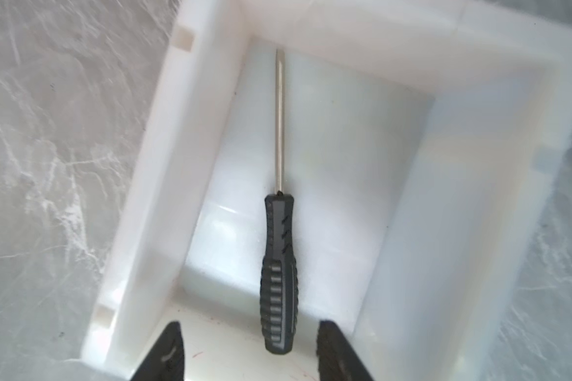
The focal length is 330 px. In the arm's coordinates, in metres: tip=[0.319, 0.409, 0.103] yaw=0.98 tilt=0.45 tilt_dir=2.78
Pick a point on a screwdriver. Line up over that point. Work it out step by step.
Screwdriver: pixel (279, 268)
Where the gripper would land: (272, 258)
Offset right in the picture ≈ 0.004 m
Offset up in the picture ≈ -0.004 m
Picture right, in the arm's axes = (cos(yaw), sin(yaw)) = (cos(0.98), sin(0.98)) = (0.557, 0.830)
Picture up, in the arm's axes = (-sin(yaw), cos(yaw)) = (-0.830, 0.557)
Move = offset right * picture right + offset up * picture up = 0.004 * (0.557, 0.830) + (-0.004) * (-0.830, 0.557) = (0.006, 0.001) m
New position = tip + move = (0.319, 0.409) + (0.006, 0.001) = (0.325, 0.410) m
Length of the move = sqrt(0.006^2 + 0.001^2) = 0.006 m
Lined up to begin with (within 0.02 m)? 0.006 < 0.02, so yes
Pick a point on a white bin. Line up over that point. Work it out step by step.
White bin: pixel (381, 74)
Where the gripper would land: (272, 258)
Offset right in the picture ≈ 0.055 m
Offset up in the picture ≈ 0.089 m
Picture right, in the arm's axes = (cos(yaw), sin(yaw)) = (cos(0.98), sin(0.98)) = (0.557, 0.830)
Picture up, in the arm's axes = (-sin(yaw), cos(yaw)) = (-0.830, 0.557)
Move = offset right * picture right + offset up * picture up = 0.055 * (0.557, 0.830) + 0.089 * (-0.830, 0.557) = (-0.043, 0.095) m
New position = tip + move = (0.319, 0.409) + (-0.043, 0.095) = (0.276, 0.504) m
Length of the move = sqrt((-0.043)^2 + 0.095^2) = 0.104 m
Lined up to begin with (within 0.02 m)? 0.104 >= 0.02, so no
